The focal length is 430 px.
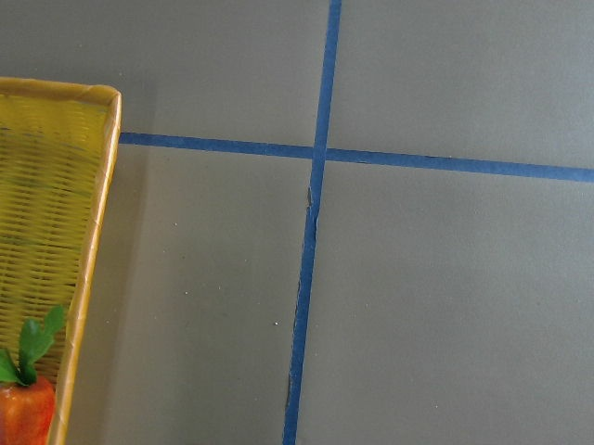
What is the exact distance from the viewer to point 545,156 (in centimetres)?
34.2

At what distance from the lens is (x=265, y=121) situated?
362mm

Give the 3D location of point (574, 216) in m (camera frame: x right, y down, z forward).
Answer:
(0.217, -0.004, 0.336)

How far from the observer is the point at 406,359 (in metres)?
0.34

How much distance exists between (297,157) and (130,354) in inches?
8.37

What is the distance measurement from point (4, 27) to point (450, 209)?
42.9 cm

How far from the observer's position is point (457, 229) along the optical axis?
0.34 m

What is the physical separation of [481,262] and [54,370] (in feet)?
1.14

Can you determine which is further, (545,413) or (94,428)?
(94,428)

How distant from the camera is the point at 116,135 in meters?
0.30

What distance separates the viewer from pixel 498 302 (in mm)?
335

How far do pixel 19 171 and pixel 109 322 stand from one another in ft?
0.49

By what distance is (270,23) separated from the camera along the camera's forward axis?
14.57 inches

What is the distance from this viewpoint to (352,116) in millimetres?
357

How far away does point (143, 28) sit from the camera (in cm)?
37.9

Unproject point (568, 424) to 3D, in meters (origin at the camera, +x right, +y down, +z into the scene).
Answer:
(0.204, 0.154, 0.322)

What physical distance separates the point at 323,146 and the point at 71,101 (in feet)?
0.63

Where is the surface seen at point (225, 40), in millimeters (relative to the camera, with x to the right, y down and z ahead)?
(-63, -157, 372)

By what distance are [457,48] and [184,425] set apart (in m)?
0.38
